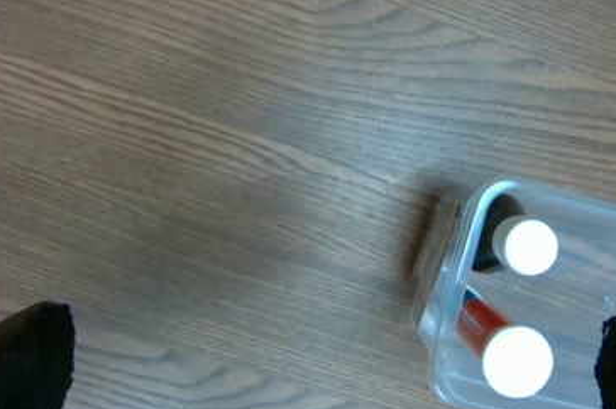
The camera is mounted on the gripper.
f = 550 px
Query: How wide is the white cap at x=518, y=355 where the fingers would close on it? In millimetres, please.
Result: Best guess: 34 millimetres.
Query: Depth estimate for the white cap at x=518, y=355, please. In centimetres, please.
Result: Depth: 26.4 centimetres.
